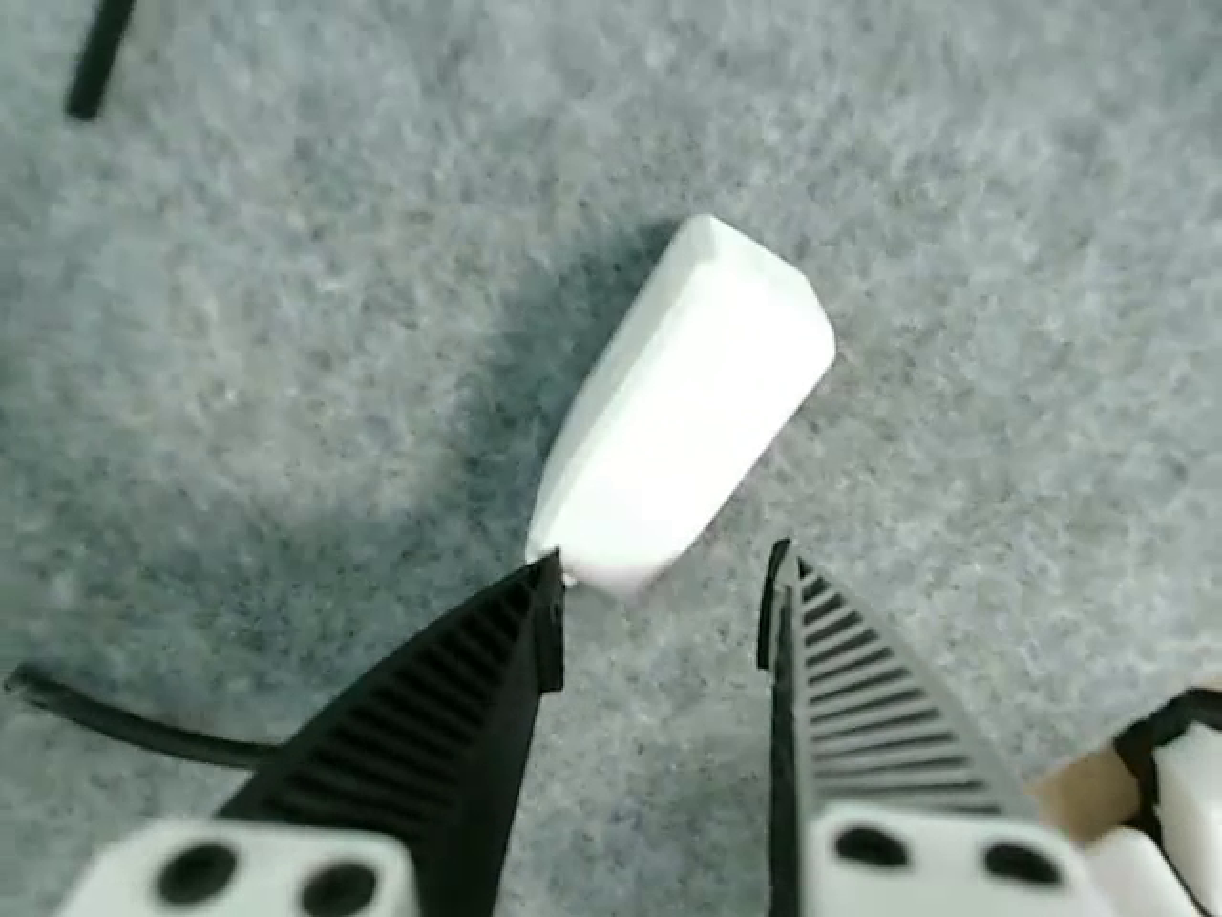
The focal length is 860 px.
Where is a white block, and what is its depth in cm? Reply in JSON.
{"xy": [676, 409], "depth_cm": 11.5}
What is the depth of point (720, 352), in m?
0.111
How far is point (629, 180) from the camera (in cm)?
12.2
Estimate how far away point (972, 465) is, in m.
0.138
